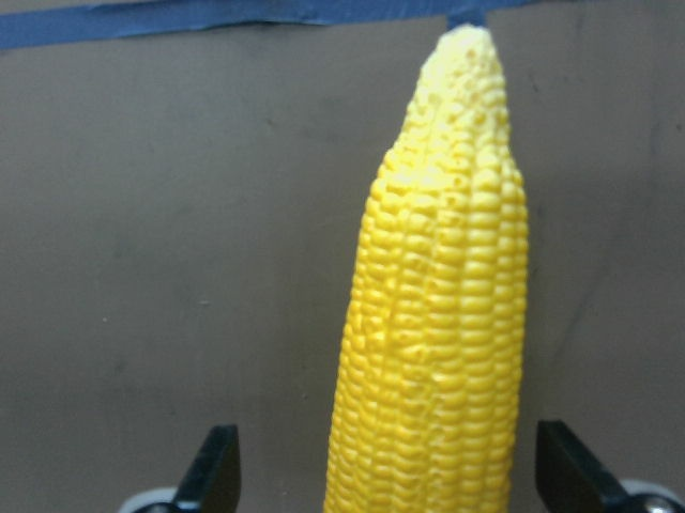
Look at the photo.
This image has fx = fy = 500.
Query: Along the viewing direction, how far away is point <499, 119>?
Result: ~11.5 centimeters
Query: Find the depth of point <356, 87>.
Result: ~14.3 centimeters
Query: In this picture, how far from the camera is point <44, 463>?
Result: ~19.7 centimeters
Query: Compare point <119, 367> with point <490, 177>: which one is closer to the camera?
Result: point <490, 177>
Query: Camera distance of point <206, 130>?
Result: ~15.4 centimeters
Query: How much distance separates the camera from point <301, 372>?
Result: ~16.8 centimeters
